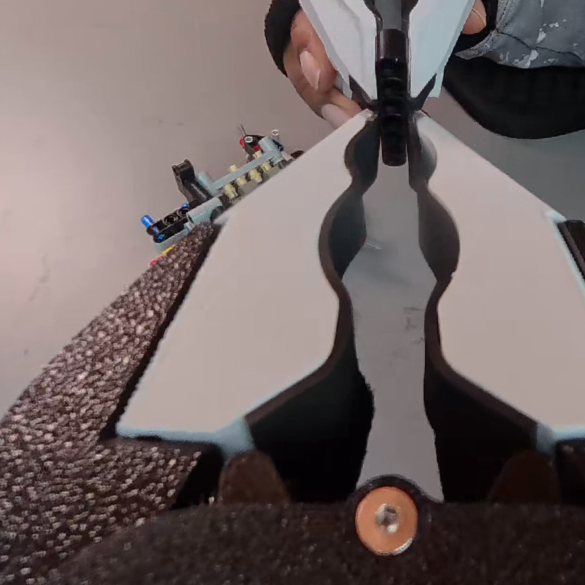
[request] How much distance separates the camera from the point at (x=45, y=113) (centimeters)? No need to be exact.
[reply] 37 centimeters
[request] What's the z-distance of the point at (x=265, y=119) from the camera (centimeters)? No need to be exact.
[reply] 37 centimeters
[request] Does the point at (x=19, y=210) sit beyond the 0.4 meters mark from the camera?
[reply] no
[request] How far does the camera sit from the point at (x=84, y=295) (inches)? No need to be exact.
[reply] 12 inches
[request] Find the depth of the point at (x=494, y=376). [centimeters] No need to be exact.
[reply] 7 centimeters
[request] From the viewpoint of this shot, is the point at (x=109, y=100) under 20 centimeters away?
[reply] no
